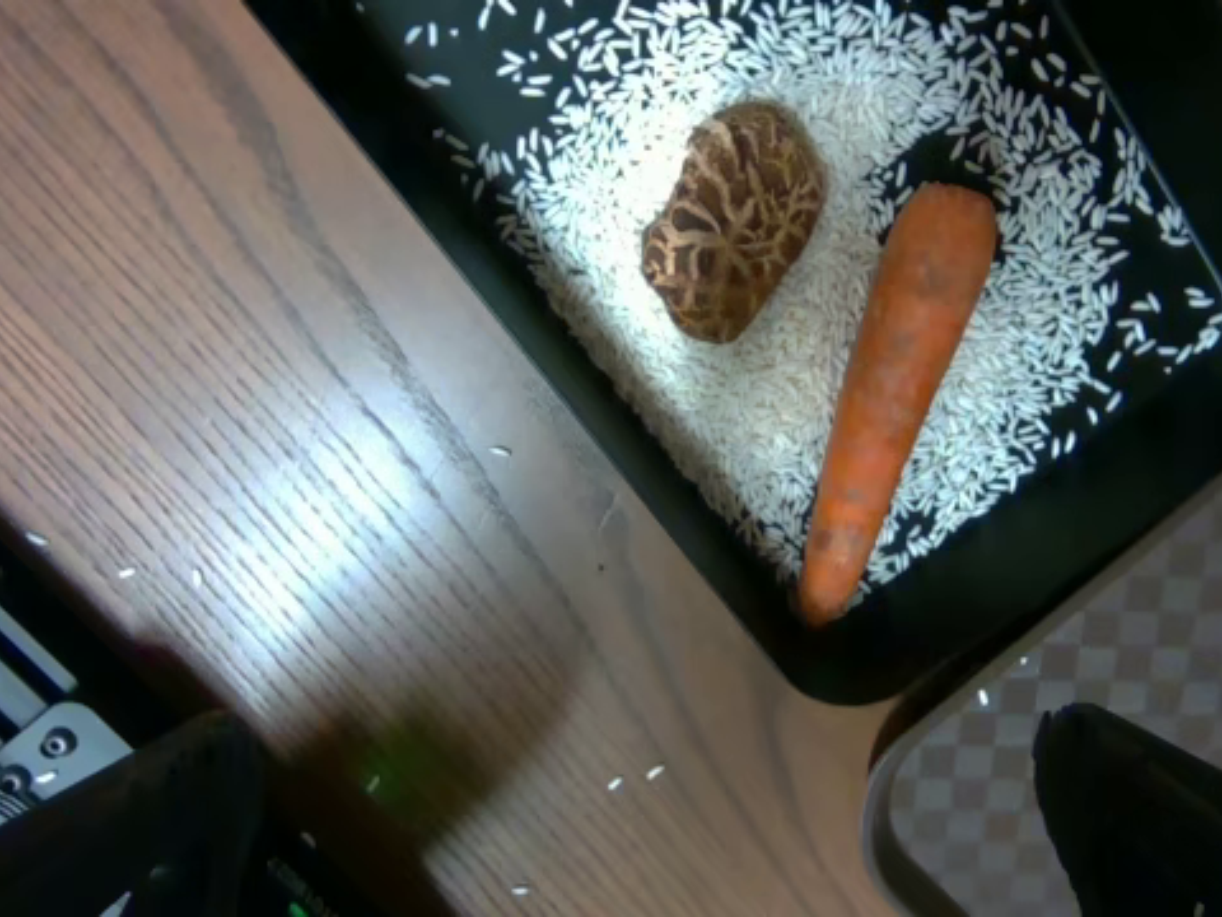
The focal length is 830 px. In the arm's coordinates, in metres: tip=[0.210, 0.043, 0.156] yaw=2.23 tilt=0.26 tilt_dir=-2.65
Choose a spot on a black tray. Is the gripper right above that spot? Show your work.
Black tray: pixel (1167, 52)
Going straight down, the gripper lands at: (626, 464)
Gap right in the image ≈ 0.143 m
Gap up in the image ≈ 0.116 m
Image right, in the arm's axes = (cos(yaw), sin(yaw)) = (cos(2.23), sin(2.23)) = (-0.612, 0.790)
Image up, in the arm's axes = (-sin(yaw), cos(yaw)) = (-0.790, -0.612)
Move = gap right × image right + gap up × image up = 0.143 × (-0.612, 0.790) + 0.116 × (-0.790, -0.612) = (-0.179, 0.042) m
Goal = tip + move = (0.210, 0.043) + (-0.179, 0.042) = (0.031, 0.085) m
Length of the move = √((-0.179)² + 0.042²) = 0.184 m
Lined up (within 0.02 m)? 0.184 ≥ 0.02, so no
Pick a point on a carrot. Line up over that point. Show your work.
Carrot: pixel (940, 240)
Going straight down, the gripper lands at: (626, 464)
Gap right in the image ≈ 0.083 m
Gap up in the image ≈ 0.066 m
Image right, in the arm's axes = (cos(yaw), sin(yaw)) = (cos(2.23), sin(2.23)) = (-0.612, 0.790)
Image up, in the arm's axes = (-sin(yaw), cos(yaw)) = (-0.790, -0.612)
Move = gap right × image right + gap up × image up = 0.083 × (-0.612, 0.790) + 0.066 × (-0.790, -0.612) = (-0.103, 0.025) m
Goal = tip + move = (0.210, 0.043) + (-0.103, 0.025) = (0.107, 0.068) m
Length of the move = √((-0.103)² + 0.025²) = 0.106 m
Lined up before moving (within 0.02 m)? 0.106 ≥ 0.02, so no
